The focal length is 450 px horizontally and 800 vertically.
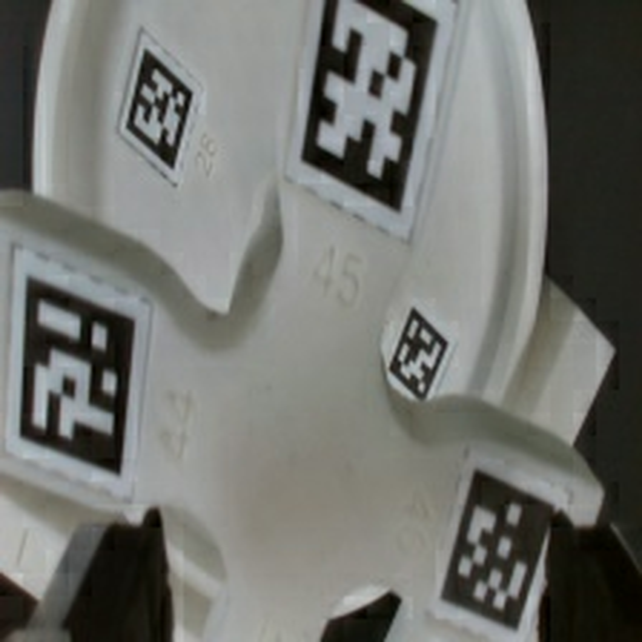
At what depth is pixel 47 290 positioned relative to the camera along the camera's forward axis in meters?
0.08

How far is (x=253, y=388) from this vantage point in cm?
8.8

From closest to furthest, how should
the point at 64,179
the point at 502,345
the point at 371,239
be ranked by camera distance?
the point at 371,239 → the point at 64,179 → the point at 502,345

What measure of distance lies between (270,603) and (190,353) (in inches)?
1.40

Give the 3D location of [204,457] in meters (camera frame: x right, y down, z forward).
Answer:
(-0.024, 0.016, 0.090)

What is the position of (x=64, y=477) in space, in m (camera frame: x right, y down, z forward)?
(-0.052, 0.018, 0.091)

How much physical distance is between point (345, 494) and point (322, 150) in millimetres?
40

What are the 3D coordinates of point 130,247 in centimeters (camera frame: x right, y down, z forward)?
(-3.8, -0.8, 9.0)

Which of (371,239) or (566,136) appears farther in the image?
(566,136)

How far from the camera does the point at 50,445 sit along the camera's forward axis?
0.293 ft

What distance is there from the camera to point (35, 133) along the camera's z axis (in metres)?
0.17

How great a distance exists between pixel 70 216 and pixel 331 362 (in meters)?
0.05

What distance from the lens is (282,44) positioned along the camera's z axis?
18.0 cm

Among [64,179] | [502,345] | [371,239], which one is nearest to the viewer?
[371,239]

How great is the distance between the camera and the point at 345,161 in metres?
0.08

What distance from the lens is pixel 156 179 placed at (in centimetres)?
18.6

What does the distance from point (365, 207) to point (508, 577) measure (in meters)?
0.06

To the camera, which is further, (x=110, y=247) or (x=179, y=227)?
(x=179, y=227)

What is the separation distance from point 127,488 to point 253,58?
0.12m

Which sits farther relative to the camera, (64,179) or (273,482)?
(64,179)

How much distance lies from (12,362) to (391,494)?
0.07 m

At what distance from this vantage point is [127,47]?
0.577 ft

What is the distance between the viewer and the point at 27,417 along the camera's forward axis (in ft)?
0.29
